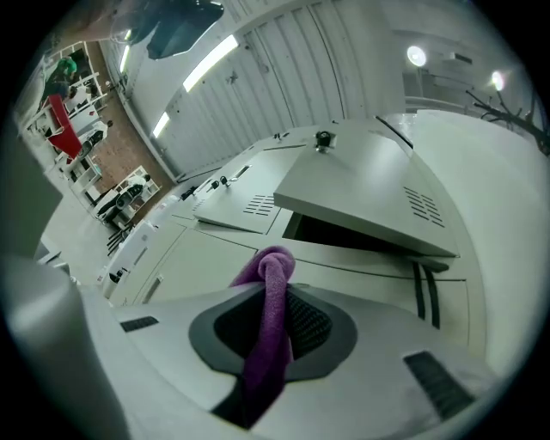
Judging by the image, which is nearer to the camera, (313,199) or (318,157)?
(313,199)

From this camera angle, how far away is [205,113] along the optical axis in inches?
74.45

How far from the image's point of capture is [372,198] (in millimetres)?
122

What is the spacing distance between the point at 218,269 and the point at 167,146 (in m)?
4.73

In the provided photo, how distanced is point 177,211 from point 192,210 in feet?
0.48

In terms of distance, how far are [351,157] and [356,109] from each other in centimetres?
179.2

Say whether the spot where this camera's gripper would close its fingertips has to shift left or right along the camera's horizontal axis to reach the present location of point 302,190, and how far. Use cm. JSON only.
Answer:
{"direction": "right", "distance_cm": 3.6}

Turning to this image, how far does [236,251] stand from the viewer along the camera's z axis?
0.22 m

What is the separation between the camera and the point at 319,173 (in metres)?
0.15

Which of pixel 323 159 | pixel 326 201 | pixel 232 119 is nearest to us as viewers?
pixel 326 201

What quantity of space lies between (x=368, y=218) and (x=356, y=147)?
17.8 cm

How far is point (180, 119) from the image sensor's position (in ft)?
6.95

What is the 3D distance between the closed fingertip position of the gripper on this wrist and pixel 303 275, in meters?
0.06

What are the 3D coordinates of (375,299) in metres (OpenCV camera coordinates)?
(0.102, 0.083, 0.100)

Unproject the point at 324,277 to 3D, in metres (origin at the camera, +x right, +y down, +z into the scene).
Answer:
(0.057, 0.069, 0.139)

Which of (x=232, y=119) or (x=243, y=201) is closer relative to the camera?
(x=243, y=201)

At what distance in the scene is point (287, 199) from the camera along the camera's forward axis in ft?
0.44

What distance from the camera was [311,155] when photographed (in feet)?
0.60

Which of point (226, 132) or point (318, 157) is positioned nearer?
point (318, 157)

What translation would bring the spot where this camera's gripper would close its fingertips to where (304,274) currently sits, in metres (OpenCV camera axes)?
(0.043, 0.016, 0.043)

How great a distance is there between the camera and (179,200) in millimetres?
1383

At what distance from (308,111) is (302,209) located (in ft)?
6.45

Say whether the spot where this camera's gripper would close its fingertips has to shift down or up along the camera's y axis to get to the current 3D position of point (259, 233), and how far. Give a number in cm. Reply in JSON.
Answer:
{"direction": "up", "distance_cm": 2.7}

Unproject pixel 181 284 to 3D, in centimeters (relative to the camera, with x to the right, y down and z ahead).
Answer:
(-18.1, 12.9, 20.3)

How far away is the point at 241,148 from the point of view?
231.4 centimetres

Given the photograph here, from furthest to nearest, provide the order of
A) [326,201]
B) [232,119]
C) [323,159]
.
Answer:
1. [232,119]
2. [323,159]
3. [326,201]

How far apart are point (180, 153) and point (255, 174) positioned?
13.227ft
